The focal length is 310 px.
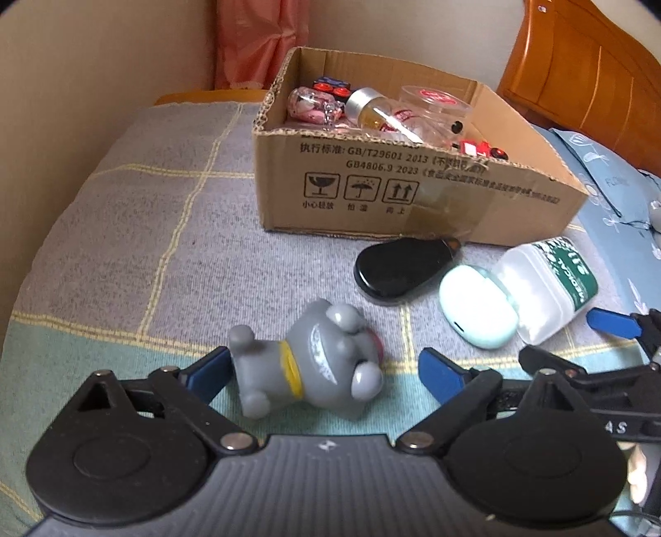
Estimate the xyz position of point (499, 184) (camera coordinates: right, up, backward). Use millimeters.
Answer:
(112, 61, -172)

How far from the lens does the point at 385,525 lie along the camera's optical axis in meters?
0.037

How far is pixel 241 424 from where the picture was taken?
0.136 metres

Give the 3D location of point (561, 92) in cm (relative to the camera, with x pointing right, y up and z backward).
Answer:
(81.4, 64.2, -68.6)

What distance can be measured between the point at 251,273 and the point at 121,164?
189 millimetres

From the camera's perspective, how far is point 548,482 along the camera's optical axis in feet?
0.123

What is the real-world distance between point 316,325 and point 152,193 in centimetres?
18.4

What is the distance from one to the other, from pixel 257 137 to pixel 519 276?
0.181 metres

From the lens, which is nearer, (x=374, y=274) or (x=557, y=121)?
(x=374, y=274)

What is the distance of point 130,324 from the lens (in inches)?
6.12

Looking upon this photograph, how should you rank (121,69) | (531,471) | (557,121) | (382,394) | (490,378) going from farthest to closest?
1. (557,121)
2. (121,69)
3. (382,394)
4. (490,378)
5. (531,471)

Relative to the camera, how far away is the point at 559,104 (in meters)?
0.719

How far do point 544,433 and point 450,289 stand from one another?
0.437 feet

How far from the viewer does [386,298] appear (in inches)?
7.04

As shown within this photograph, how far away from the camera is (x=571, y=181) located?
0.190 meters

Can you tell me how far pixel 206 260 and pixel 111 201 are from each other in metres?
0.115

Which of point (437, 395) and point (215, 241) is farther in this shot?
point (215, 241)

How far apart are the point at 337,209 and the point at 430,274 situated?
0.072 metres

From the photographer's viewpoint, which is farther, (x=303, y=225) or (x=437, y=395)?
(x=303, y=225)

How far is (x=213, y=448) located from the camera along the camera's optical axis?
0.185 ft

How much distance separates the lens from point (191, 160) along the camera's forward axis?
245mm

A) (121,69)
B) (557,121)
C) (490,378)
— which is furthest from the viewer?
(557,121)

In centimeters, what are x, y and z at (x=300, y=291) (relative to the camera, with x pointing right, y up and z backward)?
(-1.6, -0.9, -18.5)
